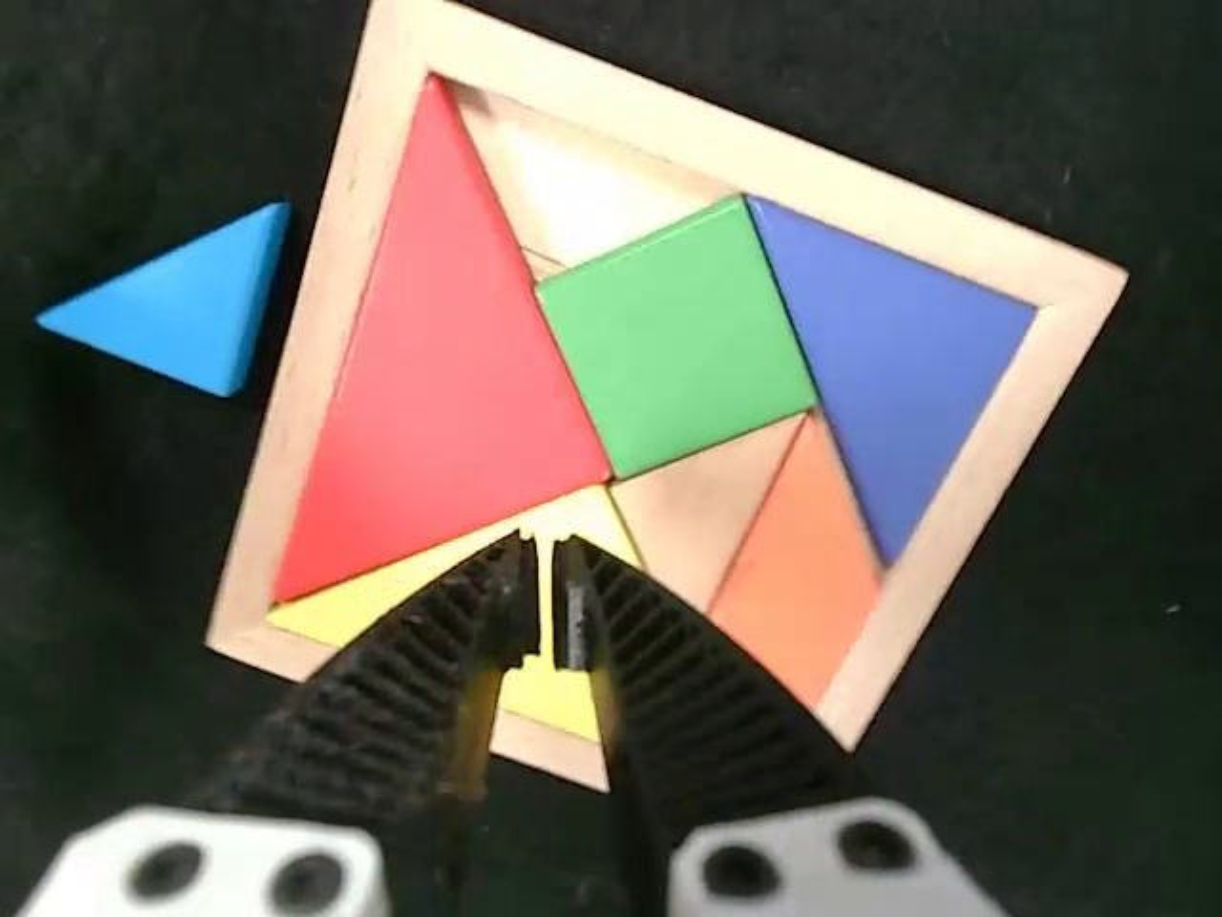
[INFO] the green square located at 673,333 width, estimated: 0.035 m
